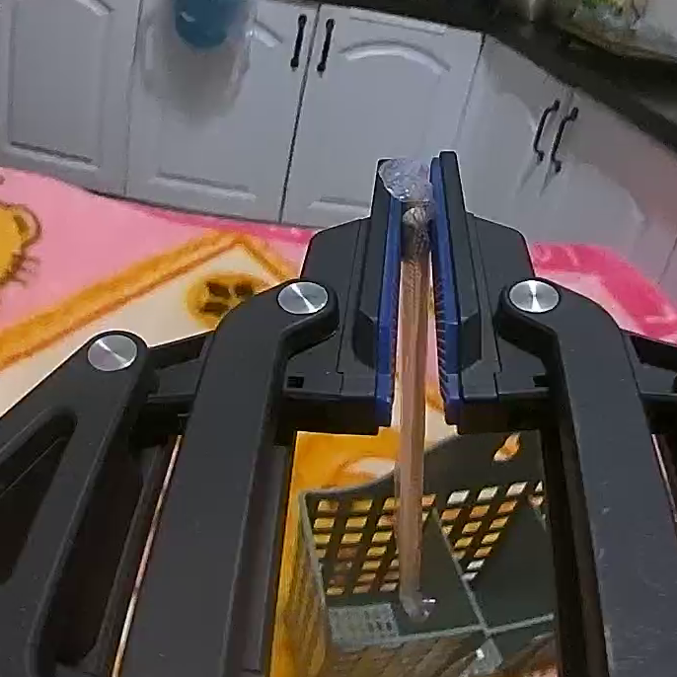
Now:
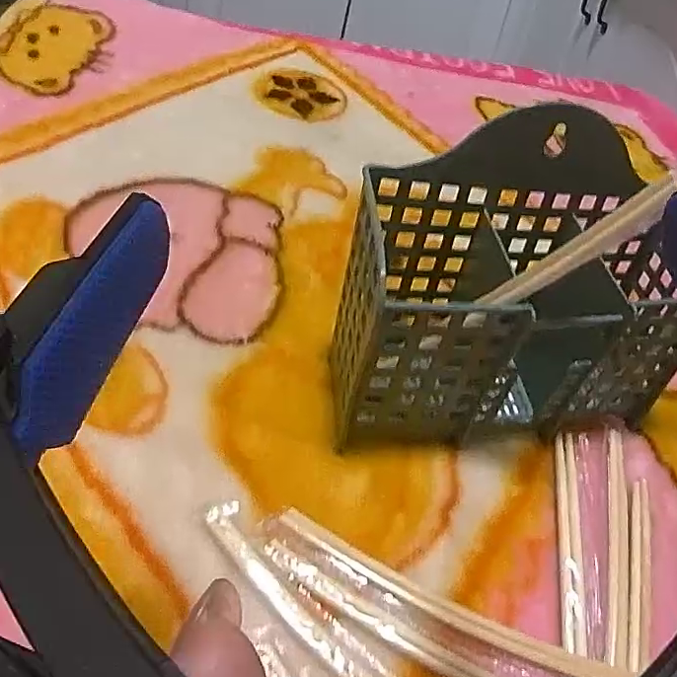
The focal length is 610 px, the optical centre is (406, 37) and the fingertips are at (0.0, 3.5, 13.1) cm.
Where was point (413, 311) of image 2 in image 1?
[361, 647]
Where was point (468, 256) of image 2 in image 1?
[418, 548]
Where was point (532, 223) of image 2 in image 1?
[481, 521]
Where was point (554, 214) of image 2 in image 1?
[508, 501]
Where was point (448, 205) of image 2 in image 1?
[392, 513]
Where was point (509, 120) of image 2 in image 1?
[457, 443]
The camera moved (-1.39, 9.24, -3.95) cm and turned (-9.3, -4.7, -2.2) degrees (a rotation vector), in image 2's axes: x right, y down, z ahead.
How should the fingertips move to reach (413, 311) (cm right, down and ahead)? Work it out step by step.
Match in image 1: (361, 647)
Lens distortion: too large to triangulate
Depth by eye ≈ 20.6 cm
Right of the camera ≈ 0.3 cm
Down from the camera ≈ 10.0 cm
From the fingertips = (right, down, depth) - fingertips = (0.3, 10.0, 20.6) - (0.0, 3.5, 13.1) = (0.3, 6.5, 7.5) cm
Would the fingertips close on that exact spot? no
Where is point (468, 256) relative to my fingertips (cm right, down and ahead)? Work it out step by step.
Match in image 1: (418, 548)
Lens distortion: too large to triangulate
Depth by eye ≈ 28.3 cm
Right of the camera ≈ 3.0 cm
Down from the camera ≈ 10.7 cm
From the fingertips = (right, down, depth) - fingertips = (3.0, 10.7, 28.3) - (0.0, 3.5, 13.1) = (3.0, 7.2, 15.2) cm
Would the fingertips close on that exact spot? no
